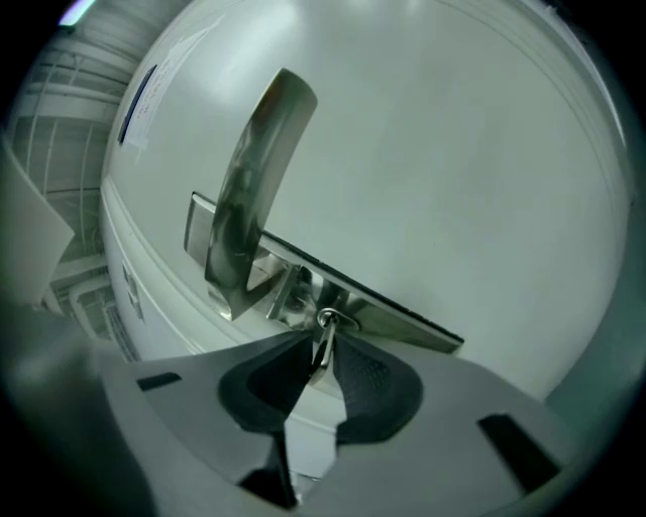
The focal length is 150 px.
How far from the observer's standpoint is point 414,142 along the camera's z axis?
86 millimetres

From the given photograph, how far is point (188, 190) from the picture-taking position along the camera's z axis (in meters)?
0.138

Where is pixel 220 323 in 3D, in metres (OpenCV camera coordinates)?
(-0.137, 0.088, 0.171)

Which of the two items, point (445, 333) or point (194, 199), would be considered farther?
point (194, 199)

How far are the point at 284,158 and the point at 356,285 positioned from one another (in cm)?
9.8

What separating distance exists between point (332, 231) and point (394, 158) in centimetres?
7.1

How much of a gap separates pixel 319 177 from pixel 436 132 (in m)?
0.098

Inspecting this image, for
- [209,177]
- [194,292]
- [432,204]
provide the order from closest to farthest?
[432,204]
[209,177]
[194,292]

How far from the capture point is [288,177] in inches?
4.38

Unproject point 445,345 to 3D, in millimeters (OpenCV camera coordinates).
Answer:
(114, 83, 108)

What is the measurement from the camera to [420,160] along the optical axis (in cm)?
8.8

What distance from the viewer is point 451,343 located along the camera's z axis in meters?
0.106

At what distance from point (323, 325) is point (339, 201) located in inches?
4.19

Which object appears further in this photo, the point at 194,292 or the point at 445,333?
the point at 194,292

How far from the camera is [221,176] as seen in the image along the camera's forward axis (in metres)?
0.124

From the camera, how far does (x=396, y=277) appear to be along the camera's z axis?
11.1 centimetres

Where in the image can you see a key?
[320,351]

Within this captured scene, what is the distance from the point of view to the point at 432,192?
0.091m
